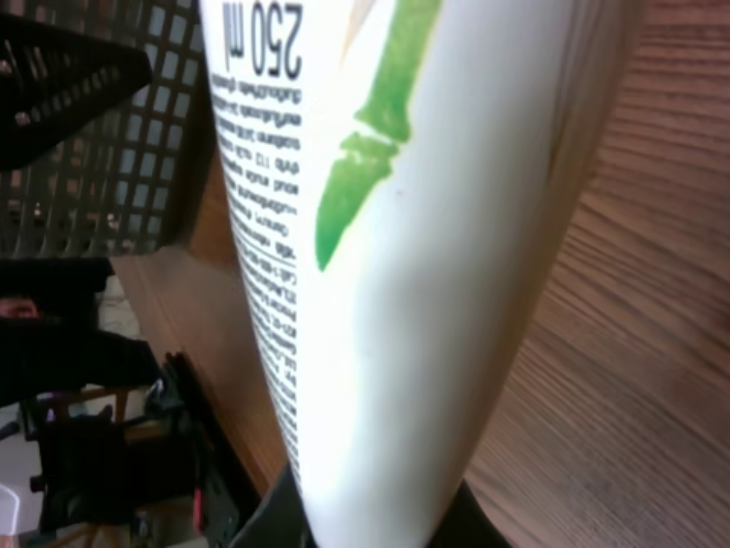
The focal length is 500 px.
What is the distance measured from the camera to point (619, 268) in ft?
0.79

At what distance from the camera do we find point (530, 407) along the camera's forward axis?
0.886ft

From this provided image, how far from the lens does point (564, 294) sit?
261 mm

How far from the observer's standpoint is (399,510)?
0.06m

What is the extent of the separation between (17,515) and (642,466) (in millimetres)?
450

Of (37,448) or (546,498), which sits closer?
(546,498)

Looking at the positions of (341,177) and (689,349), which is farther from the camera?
(689,349)

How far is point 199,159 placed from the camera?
0.60 m

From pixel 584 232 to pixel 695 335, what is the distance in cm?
7.1

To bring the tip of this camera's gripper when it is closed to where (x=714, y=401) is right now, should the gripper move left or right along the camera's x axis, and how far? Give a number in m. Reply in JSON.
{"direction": "right", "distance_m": 0.149}

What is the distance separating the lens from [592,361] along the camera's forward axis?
0.25 metres

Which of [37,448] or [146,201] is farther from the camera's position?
[146,201]

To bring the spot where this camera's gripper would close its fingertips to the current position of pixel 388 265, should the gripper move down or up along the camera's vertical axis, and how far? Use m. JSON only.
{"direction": "up", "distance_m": 0.035}

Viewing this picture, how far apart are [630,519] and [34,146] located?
1.054 feet

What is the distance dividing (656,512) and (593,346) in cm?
7.8

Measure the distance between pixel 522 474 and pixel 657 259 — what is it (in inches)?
5.27

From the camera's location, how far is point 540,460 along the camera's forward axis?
0.26 m

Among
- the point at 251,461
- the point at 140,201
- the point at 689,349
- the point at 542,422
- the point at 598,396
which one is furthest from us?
the point at 140,201

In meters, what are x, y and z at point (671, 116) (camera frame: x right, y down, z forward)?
(0.144, -0.074, 0.229)

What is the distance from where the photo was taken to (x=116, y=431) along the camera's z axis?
17.71 inches

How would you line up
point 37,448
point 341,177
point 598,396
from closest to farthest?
point 341,177, point 598,396, point 37,448

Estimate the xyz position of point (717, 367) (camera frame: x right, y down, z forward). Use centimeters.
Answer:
(15.0, 4.0, 20.8)

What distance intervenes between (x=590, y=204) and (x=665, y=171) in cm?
3.7

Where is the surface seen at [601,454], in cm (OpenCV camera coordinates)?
(11.6, 8.9, 24.0)

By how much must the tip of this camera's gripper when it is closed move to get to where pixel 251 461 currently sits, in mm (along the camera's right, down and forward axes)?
(-111, 150, 389)

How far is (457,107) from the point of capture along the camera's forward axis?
0.141 feet

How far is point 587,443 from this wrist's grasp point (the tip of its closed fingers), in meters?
0.19
